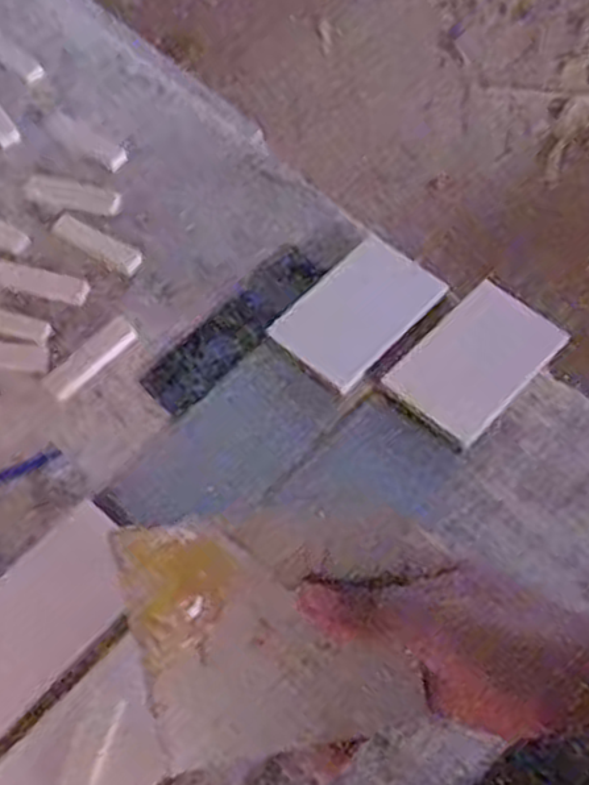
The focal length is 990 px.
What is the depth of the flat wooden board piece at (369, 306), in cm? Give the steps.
Endpoints: (409, 258), (304, 365)
True size ~ 12.7 cm
Size in the image = sqrt((409 - 304)**2 + (365 - 258)**2) = 150 px
Depth = focal length * true size / size in the image = 990 * 12.7 / 150 = 83.8 cm
